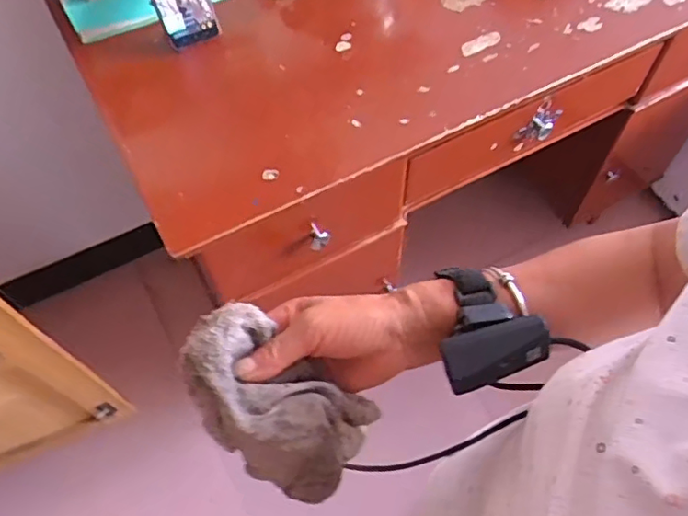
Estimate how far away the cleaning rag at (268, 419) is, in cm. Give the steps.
Opposite edges: (186, 337), (344, 467)
Physical size ≈ 13.6 cm
Apparent size = √((344 − 186)² + (467 − 337)²) = 205 px
Focal length ≈ 580 px
Distance = focal length × physical size / apparent size = 580 × 13.6 / 205 = 38.5 cm
